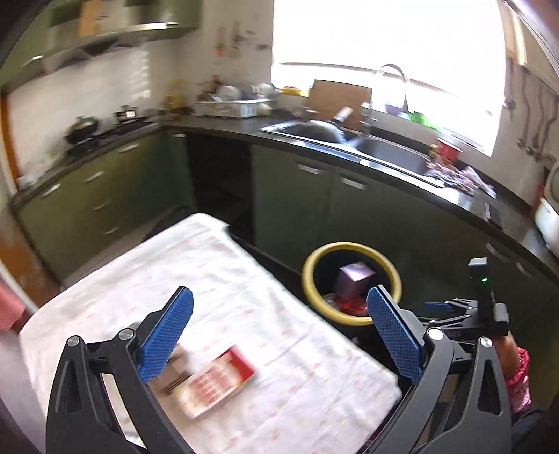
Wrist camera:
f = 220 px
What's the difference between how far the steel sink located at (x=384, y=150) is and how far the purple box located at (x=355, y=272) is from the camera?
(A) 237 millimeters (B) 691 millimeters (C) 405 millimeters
C
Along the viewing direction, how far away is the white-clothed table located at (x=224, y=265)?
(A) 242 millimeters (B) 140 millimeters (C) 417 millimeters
C
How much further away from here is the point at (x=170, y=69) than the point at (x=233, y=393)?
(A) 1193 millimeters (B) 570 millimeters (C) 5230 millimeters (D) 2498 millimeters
A
